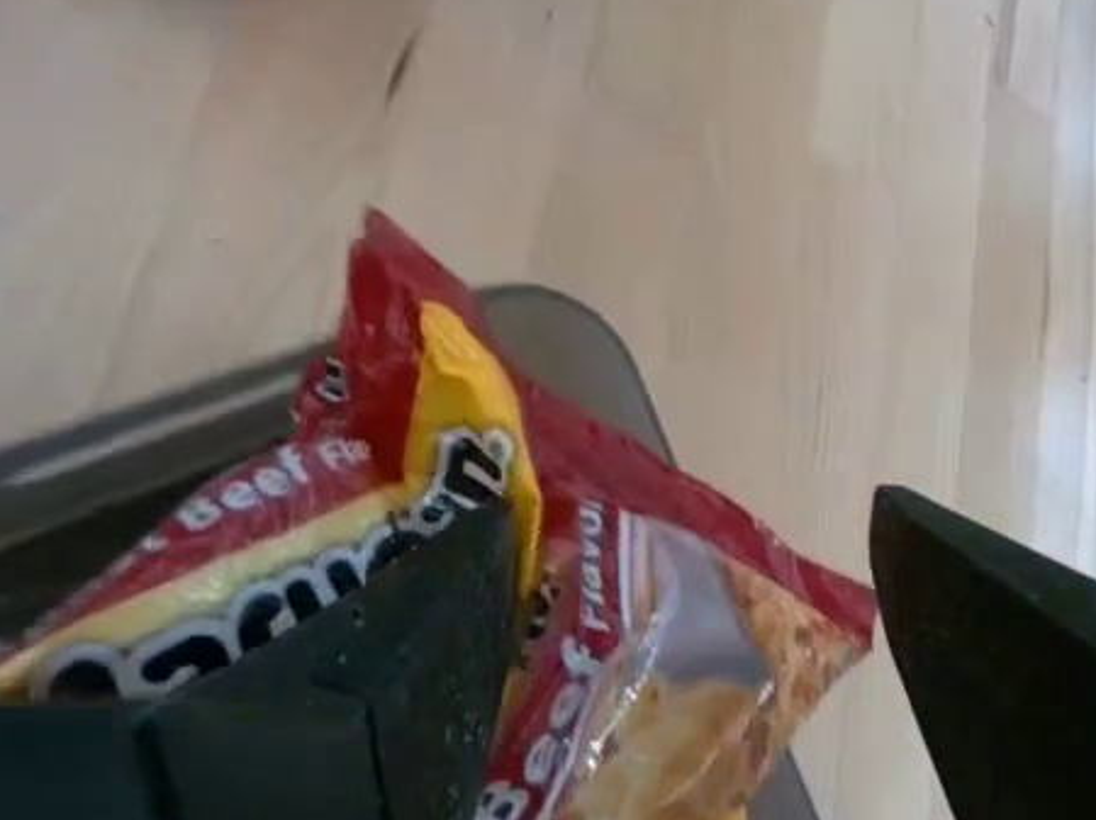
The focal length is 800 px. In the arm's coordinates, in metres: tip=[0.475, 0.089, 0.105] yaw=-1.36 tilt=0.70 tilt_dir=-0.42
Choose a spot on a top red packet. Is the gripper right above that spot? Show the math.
Top red packet: at (573, 602)
Where the gripper would land: (636, 542)
Error right in the picture ≈ -0.013 m
Error up in the picture ≈ -0.008 m
Picture right, in the arm's axes = (cos(yaw), sin(yaw)) = (cos(-1.36), sin(-1.36)) = (0.209, -0.978)
Picture up, in the arm's axes = (-sin(yaw), cos(yaw)) = (0.978, 0.209)
Move = error right * picture right + error up * picture up = -0.013 * (0.209, -0.978) + (-0.008) * (0.978, 0.209) = (-0.011, 0.011) m
Target = tip + move = (0.475, 0.089) + (-0.011, 0.011) = (0.464, 0.100) m
Length of the move = sqrt((-0.011)^2 + 0.011^2) = 0.016 m
Lined up (within 0.02 m)? 0.016 < 0.02, so yes
